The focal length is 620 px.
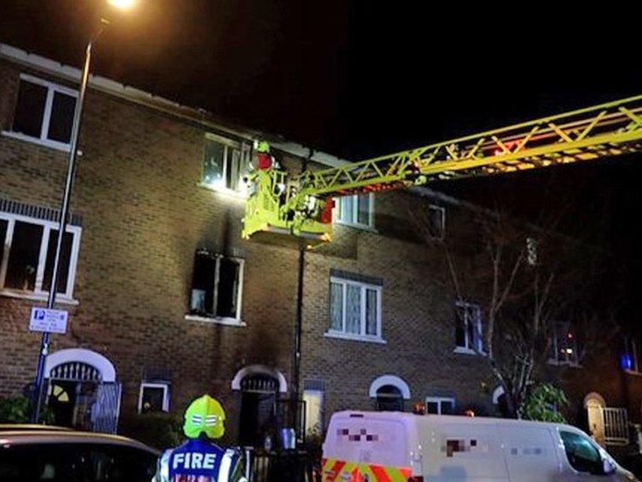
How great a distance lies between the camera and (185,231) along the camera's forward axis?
44.5 feet

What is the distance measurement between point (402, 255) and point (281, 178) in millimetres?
5362

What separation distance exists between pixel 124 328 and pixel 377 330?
24.0 ft

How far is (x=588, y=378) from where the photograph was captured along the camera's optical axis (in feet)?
76.6

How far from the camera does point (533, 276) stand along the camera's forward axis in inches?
786

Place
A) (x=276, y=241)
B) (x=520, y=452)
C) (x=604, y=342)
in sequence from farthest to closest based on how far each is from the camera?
(x=604, y=342), (x=276, y=241), (x=520, y=452)

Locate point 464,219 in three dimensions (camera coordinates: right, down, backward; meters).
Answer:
(4.63, -0.71, -20.09)

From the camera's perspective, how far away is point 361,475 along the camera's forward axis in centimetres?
823

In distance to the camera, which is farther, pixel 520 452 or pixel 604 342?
pixel 604 342

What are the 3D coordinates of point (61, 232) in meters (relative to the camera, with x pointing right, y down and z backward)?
(-4.05, -0.14, -9.47)

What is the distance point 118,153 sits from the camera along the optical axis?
12809 millimetres

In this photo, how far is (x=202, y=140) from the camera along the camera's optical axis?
1428 centimetres

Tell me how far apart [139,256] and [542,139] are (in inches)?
326

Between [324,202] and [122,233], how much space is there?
4.61 meters

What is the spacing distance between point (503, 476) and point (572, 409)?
1548 cm

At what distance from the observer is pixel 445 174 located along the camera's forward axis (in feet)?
40.7

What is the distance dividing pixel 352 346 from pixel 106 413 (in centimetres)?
667

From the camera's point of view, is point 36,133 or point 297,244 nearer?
point 36,133

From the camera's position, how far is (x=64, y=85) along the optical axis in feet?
40.8

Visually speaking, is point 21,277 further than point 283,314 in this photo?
No

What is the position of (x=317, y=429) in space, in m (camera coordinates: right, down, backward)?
(-0.10, 4.55, -14.85)

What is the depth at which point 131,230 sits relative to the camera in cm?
1269

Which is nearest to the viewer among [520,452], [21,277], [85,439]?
[85,439]
